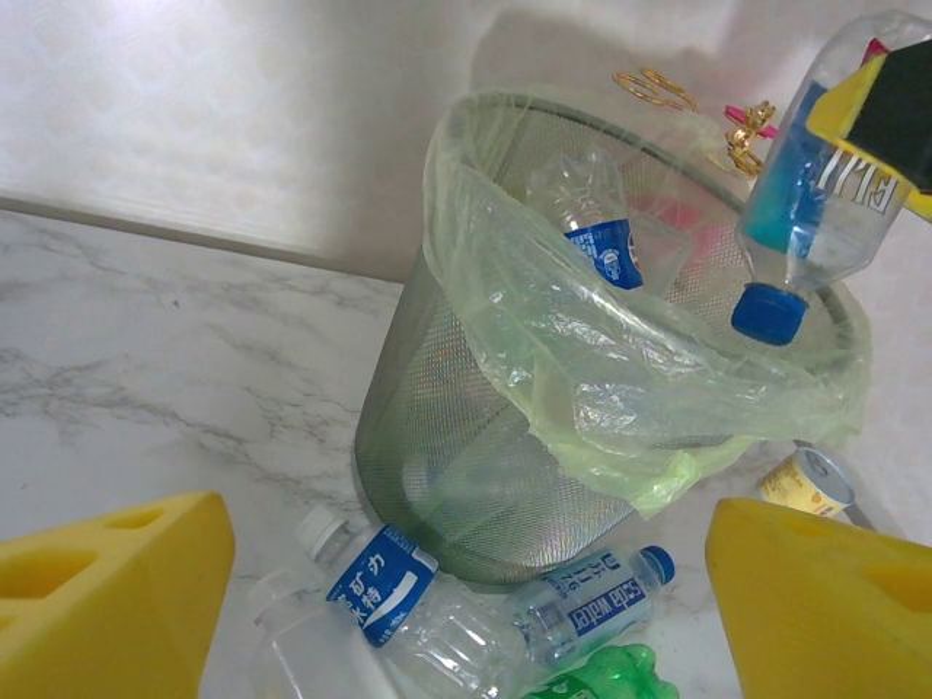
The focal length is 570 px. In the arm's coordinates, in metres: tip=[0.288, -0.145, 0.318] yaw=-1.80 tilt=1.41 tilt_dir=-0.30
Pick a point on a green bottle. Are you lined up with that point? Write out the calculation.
Green bottle: at (612, 679)
Going straight down, the gripper lands: below the picture
Error right in the picture ≈ 0.210 m
Error up in the picture ≈ 0.090 m
Picture right, in the arm's axes = (cos(yaw), sin(yaw)) = (cos(-1.80), sin(-1.80)) = (-0.227, -0.974)
Picture up, in the arm's axes = (-sin(yaw), cos(yaw)) = (0.974, -0.227)
Move = error right · picture right + error up · picture up = 0.210 · (-0.227, -0.974) + 0.090 · (0.974, -0.227) = (0.040, -0.225) m
Goal = tip + move = (0.288, -0.145) + (0.040, -0.225) = (0.328, -0.370) m
Length of the move = √(0.040² + (-0.225)²) = 0.229 m
Lined up (within 0.02 m)? 0.229 ≥ 0.02, so no
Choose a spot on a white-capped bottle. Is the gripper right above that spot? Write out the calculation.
White-capped bottle: at (370, 575)
Going straight down, the gripper lands: below the picture
Error right in the picture ≈ 0.041 m
Error up in the picture ≈ 0.120 m
Picture right, in the arm's axes = (cos(yaw), sin(yaw)) = (cos(-1.80), sin(-1.80)) = (-0.227, -0.974)
Picture up, in the arm's axes = (-sin(yaw), cos(yaw)) = (0.974, -0.227)
Move = error right · picture right + error up · picture up = 0.041 · (-0.227, -0.974) + 0.120 · (0.974, -0.227) = (0.108, -0.067) m
Goal = tip + move = (0.288, -0.145) + (0.108, -0.067) = (0.396, -0.212) m
Length of the move = √(0.108² + (-0.067)²) = 0.127 m
Lined up (within 0.02 m)? 0.127 ≥ 0.02, so no
